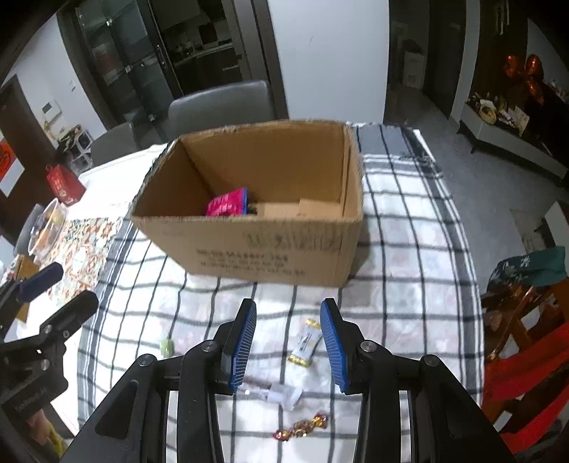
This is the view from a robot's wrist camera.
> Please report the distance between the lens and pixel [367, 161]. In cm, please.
40.9
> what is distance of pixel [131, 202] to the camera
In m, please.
0.468
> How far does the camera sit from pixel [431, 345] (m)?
0.209
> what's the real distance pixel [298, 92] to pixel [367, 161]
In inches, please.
39.1
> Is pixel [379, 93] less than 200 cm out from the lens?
Yes
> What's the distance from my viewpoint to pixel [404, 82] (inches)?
90.0
